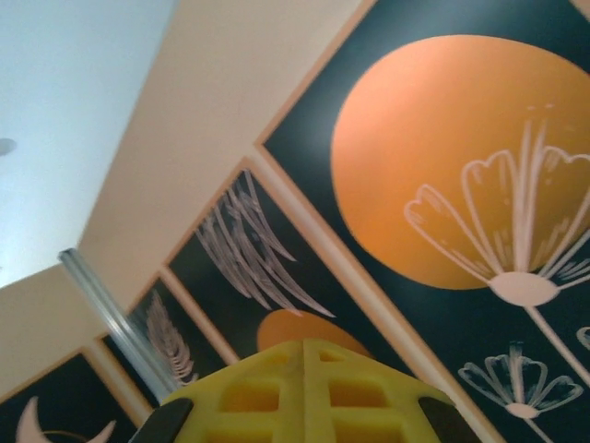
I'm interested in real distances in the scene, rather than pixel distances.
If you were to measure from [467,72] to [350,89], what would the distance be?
4.52 inches

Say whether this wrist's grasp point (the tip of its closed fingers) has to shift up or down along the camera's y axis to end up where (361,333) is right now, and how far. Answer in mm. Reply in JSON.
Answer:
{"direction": "down", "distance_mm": 115}

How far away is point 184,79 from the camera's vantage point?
504 millimetres

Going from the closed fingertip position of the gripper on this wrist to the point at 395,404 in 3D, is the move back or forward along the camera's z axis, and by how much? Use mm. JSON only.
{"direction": "back", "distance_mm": 27}

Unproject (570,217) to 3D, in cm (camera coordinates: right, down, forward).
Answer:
(24.9, -0.7, 32.6)

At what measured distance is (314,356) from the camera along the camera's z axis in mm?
82

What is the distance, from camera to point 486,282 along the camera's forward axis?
15.25 inches

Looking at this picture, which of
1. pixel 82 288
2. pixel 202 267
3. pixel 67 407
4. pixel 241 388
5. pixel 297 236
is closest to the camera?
pixel 241 388

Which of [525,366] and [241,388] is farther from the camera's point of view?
[525,366]

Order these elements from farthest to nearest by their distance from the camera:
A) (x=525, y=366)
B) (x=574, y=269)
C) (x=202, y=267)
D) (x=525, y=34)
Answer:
(x=202, y=267) → (x=525, y=366) → (x=574, y=269) → (x=525, y=34)

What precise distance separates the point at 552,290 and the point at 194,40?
50.4 centimetres

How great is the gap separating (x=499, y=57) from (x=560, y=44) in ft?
0.140

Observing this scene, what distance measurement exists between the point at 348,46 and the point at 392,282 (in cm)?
27.3

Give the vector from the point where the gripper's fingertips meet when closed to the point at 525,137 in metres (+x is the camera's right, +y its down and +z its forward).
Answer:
(0.204, -0.112, 0.229)

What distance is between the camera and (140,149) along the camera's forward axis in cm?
61.0

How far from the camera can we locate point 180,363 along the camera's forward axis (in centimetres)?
80.7

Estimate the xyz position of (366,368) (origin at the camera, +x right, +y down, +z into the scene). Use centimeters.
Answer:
(1.5, 3.0, 7.5)

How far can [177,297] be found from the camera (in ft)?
2.349

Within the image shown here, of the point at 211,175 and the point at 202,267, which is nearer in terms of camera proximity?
the point at 211,175

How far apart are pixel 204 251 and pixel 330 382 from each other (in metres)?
0.573

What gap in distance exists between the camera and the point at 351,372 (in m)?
0.074

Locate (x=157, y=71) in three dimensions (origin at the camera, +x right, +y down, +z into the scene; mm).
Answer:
(-200, -223, 525)

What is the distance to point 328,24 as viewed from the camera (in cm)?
37.6

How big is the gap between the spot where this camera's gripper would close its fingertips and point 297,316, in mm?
477

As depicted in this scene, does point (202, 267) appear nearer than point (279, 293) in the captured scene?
No

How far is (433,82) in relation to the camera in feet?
1.131

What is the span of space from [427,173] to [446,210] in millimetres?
45
